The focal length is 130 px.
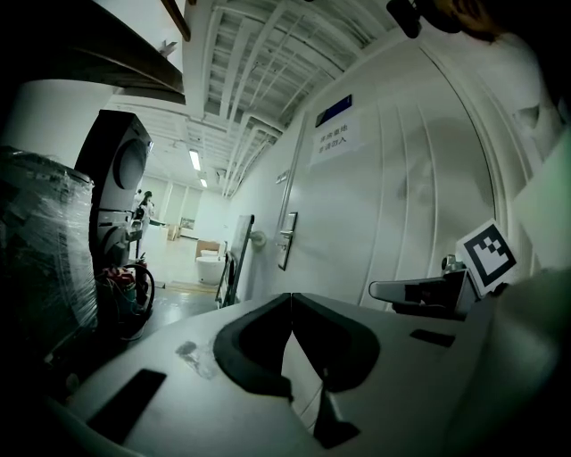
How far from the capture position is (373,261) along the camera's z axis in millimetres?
350

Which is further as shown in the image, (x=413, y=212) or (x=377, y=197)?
(x=377, y=197)

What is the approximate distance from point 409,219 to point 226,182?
447.8 cm

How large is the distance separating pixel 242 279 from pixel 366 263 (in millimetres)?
1462

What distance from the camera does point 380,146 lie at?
0.381 metres

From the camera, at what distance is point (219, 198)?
5.623 metres

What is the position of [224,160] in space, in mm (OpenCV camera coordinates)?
(-1644, -1756, 3088)

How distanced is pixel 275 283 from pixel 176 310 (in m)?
1.158

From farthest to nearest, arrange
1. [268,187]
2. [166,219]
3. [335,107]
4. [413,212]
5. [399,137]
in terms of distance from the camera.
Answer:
[166,219] → [268,187] → [335,107] → [399,137] → [413,212]

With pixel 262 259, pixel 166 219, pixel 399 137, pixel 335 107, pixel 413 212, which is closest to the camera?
pixel 413 212

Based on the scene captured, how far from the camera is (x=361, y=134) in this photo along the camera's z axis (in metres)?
0.454

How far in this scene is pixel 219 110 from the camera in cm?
138.2

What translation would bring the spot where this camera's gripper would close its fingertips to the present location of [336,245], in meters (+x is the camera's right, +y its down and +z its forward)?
(0.169, 0.012, 0.362)

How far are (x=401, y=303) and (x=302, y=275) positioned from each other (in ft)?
1.614

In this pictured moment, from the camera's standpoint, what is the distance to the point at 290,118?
1.379m

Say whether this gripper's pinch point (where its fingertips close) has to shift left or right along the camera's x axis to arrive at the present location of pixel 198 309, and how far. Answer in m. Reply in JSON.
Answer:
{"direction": "left", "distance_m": 0.949}

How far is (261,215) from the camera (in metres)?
1.373

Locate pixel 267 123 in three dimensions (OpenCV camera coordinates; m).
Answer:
(-0.243, -1.219, 1.335)

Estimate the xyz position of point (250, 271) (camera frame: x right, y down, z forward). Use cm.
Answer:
(-37.9, 43.9, 129.1)

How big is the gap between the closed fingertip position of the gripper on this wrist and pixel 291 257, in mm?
593

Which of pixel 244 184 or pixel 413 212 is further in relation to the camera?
pixel 244 184

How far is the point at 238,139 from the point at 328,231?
201.4cm

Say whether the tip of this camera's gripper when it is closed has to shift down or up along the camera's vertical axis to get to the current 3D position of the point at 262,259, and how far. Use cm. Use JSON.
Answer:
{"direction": "down", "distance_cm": 20.6}

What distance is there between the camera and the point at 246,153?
2334 mm

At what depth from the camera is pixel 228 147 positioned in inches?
98.88

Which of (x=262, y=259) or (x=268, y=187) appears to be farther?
(x=268, y=187)

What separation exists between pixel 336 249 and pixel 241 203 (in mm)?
2681
